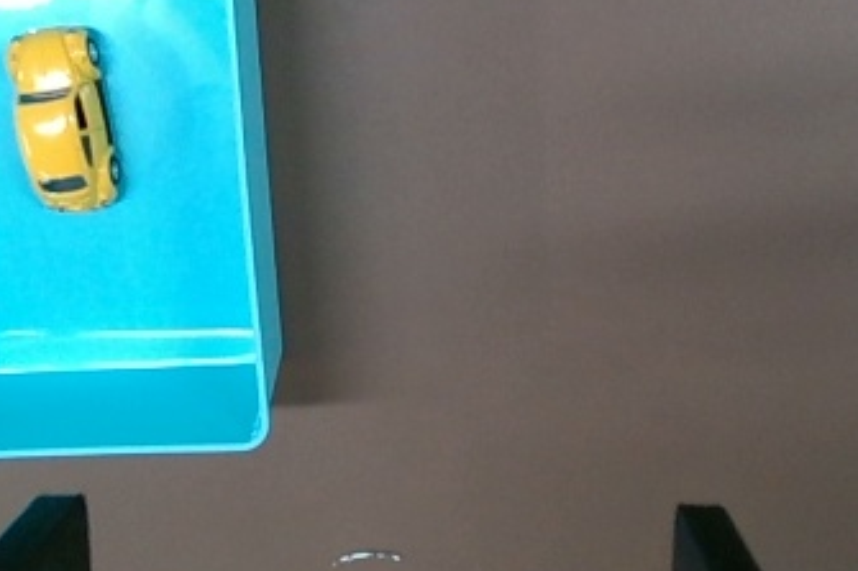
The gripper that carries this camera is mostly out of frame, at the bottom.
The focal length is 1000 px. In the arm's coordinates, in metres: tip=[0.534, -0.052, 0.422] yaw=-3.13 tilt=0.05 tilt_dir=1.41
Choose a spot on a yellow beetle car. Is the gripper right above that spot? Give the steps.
Yellow beetle car: at (67, 121)
Spot straight below the gripper: (435, 193)
Gap right in the image ≈ -0.200 m
Gap up in the image ≈ 0.048 m
Image right, in the arm's axes = (cos(yaw), sin(yaw)) = (cos(-3.13), sin(-3.13)) = (-1.000, -0.012)
Image up, in the arm's axes = (-sin(yaw), cos(yaw)) = (0.012, -1.000)
Move = gap right × image right + gap up × image up = -0.200 × (-1.000, -0.012) + 0.048 × (0.012, -1.000) = (0.201, -0.046) m
Target = tip + move = (0.534, -0.052) + (0.201, -0.046) = (0.735, -0.098) m
Length of the move = √(0.201² + (-0.046)²) = 0.206 m
Lined up (within 0.02 m)? 0.206 ≥ 0.02, so no
